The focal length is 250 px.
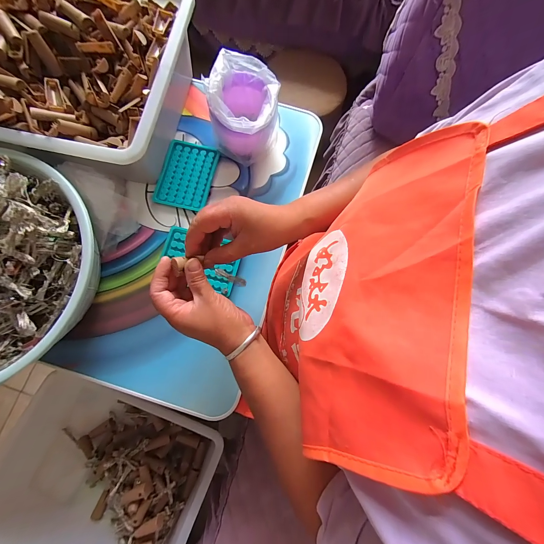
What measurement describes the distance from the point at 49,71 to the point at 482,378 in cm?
61.7

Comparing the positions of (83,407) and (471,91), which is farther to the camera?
(83,407)

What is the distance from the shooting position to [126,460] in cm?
50.6

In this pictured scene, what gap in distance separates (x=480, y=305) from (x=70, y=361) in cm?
52.4

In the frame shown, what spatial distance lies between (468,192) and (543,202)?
39mm

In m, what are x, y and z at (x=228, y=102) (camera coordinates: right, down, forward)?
(-0.077, -0.300, 0.448)

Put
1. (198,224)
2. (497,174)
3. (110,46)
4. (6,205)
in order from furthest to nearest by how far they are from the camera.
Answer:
(110,46), (6,205), (198,224), (497,174)

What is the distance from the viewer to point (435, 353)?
15.1 cm

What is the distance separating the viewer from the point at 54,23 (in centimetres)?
35.5

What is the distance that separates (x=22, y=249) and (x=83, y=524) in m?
0.55

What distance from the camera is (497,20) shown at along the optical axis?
33.8 cm

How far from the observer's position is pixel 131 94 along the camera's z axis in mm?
375

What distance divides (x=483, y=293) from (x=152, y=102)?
0.45 m

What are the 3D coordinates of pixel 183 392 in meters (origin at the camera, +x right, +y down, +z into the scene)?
(-0.143, 0.194, 0.407)

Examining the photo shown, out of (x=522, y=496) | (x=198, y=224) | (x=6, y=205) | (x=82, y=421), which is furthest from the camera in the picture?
(x=82, y=421)

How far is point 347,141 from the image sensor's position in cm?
60.9

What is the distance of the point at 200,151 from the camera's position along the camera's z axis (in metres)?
0.48

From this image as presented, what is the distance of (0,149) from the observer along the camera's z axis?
1.145 feet

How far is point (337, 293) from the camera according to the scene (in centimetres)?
21.2

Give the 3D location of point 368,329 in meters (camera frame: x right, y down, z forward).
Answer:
(0.069, 0.041, 0.180)

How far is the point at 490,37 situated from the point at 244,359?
54.5 centimetres

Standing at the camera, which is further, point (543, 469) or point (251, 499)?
point (251, 499)

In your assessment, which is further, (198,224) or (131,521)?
(131,521)
